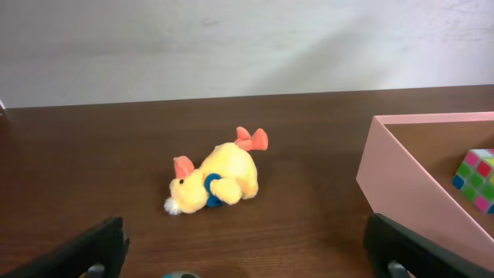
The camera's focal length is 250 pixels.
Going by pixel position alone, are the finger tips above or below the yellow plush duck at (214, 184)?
The finger tips appear below the yellow plush duck at (214, 184) in the camera image.
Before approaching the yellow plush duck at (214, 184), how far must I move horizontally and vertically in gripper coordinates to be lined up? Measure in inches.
Move 1.5in to the left and 4.2in down.
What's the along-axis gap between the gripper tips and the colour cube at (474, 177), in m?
That'd be 0.188m.
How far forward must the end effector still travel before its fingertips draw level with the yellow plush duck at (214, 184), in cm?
Approx. 17.1cm.
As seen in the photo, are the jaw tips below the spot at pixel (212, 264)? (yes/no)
No.
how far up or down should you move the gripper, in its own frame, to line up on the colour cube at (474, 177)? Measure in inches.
It's 4.2in down in the gripper's frame.
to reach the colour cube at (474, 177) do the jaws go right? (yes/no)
Yes
